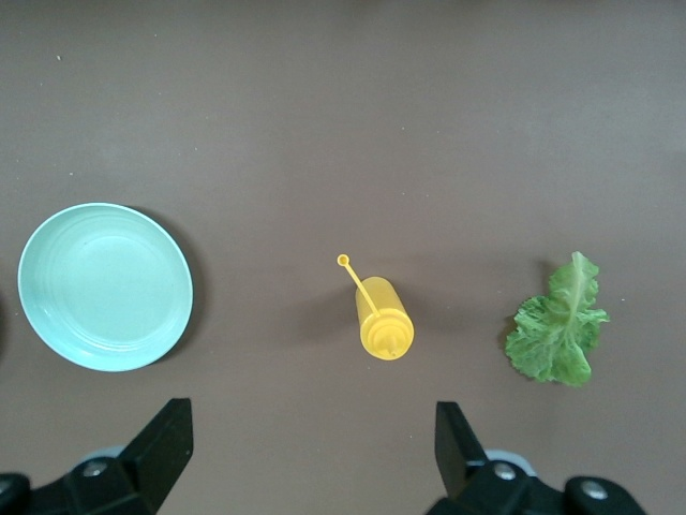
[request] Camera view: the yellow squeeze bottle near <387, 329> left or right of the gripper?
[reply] Hmm, right.
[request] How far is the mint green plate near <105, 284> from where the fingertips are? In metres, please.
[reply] I estimate 0.431 m.
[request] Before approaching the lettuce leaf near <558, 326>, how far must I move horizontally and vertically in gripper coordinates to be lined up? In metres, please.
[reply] Aligning the claw with the lettuce leaf near <558, 326> in the gripper frame takes 0.268 m to the right and 0.059 m down.
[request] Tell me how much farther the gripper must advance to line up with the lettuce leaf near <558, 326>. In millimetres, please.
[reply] Estimated 321 mm.
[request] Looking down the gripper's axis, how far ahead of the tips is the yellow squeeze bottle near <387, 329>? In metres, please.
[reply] I'd say 0.188 m.
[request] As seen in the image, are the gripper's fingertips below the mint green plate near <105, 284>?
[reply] Yes.
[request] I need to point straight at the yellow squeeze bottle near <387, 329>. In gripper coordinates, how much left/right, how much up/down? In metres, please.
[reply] Move 0.048 m to the right and 0.022 m down.
